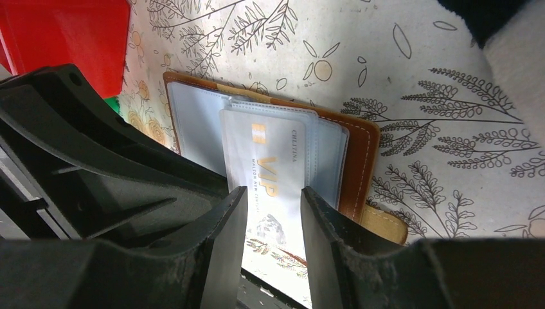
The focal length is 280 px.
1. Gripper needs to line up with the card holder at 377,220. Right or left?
right
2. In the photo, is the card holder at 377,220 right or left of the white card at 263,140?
right
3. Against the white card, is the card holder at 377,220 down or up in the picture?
down
